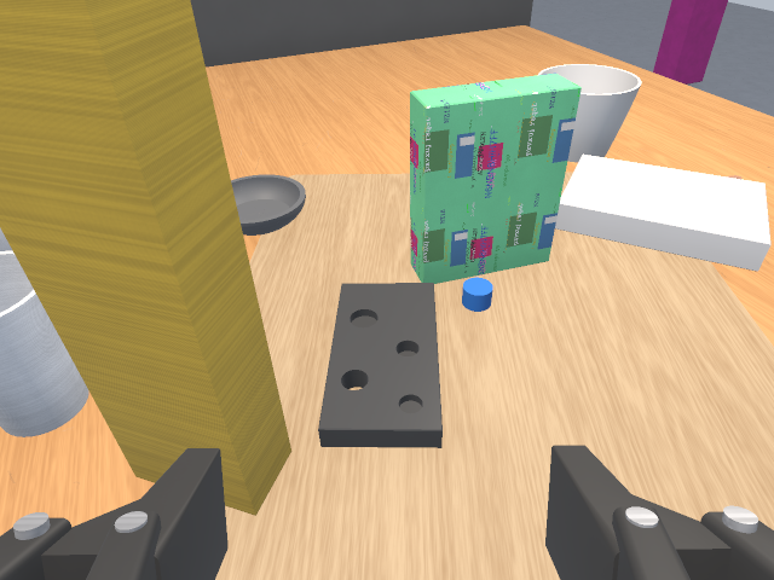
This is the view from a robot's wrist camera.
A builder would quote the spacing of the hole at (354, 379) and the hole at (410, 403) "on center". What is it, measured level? approx. 3.5 centimeters
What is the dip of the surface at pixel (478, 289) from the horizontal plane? approx. 2°
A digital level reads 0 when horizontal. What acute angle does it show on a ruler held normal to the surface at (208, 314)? approx. 0°
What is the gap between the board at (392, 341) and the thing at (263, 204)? approx. 9.4 centimeters
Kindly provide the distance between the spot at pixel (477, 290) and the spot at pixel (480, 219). approx. 4.8 centimeters
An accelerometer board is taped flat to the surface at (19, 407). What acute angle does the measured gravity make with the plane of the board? approx. 7°
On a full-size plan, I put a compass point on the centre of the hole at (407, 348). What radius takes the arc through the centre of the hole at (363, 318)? approx. 3.8 centimeters
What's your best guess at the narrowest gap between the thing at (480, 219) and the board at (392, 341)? approx. 1.4 centimeters
